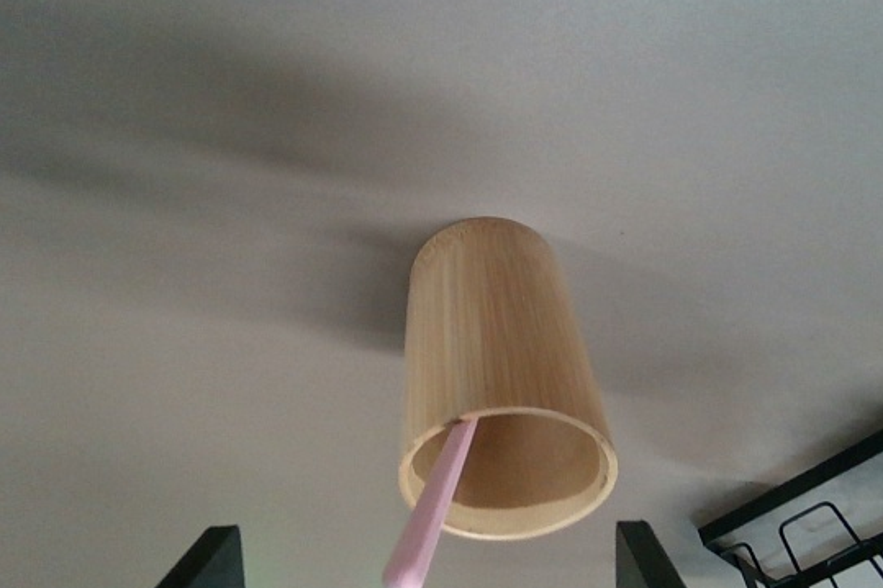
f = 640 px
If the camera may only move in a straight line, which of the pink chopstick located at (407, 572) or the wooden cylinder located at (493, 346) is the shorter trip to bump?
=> the pink chopstick
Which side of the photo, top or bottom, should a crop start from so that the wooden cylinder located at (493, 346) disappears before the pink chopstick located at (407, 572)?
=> top
